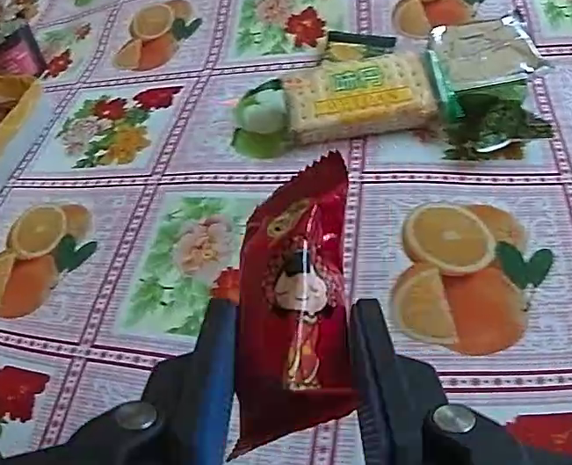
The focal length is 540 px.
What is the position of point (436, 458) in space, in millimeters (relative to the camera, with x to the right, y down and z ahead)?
(23, 35, 76)

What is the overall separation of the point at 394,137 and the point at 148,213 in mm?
152

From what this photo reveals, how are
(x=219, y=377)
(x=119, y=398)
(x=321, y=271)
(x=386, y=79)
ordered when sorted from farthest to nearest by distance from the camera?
(x=386, y=79)
(x=119, y=398)
(x=321, y=271)
(x=219, y=377)

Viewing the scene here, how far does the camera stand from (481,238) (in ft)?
0.847

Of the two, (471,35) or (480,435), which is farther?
(471,35)

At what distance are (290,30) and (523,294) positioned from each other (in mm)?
279

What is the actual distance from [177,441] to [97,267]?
228 millimetres

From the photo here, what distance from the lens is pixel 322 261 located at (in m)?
0.117

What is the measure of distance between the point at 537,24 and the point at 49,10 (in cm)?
51.0

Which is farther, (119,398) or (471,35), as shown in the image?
(471,35)

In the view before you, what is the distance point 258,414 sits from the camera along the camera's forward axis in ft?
0.363

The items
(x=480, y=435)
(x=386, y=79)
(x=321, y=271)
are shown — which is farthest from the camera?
(x=386, y=79)

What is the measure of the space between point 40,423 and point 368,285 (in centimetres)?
17.0

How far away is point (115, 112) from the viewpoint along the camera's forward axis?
39.2 cm

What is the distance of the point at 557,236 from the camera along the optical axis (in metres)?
0.250

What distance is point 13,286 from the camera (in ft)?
0.948

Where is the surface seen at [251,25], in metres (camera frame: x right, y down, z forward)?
(-0.028, -0.169, 0.421)

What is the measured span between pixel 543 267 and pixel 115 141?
28.7cm

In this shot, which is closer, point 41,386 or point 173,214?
point 41,386

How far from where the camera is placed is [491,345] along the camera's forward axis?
0.219m

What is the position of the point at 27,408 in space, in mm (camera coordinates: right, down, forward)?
(-125, 88, 233)

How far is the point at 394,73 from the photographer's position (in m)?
0.313

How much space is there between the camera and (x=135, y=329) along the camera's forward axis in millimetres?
256
